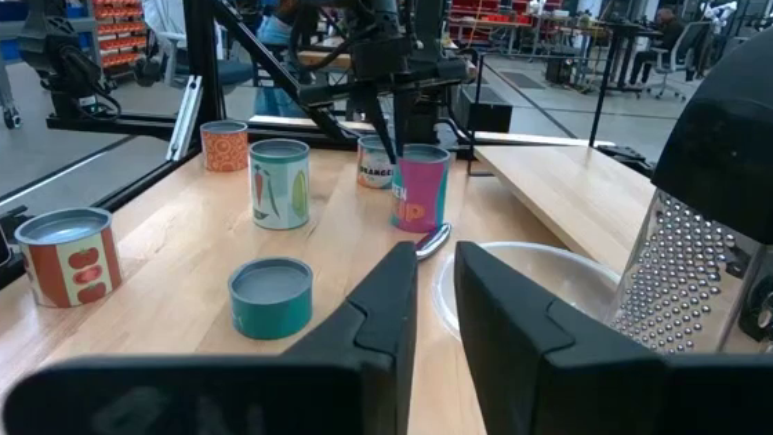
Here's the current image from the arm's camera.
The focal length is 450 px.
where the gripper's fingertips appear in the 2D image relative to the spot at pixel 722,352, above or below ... above
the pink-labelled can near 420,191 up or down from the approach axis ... down
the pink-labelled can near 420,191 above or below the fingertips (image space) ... above
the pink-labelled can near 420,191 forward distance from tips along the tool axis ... 35.7 cm
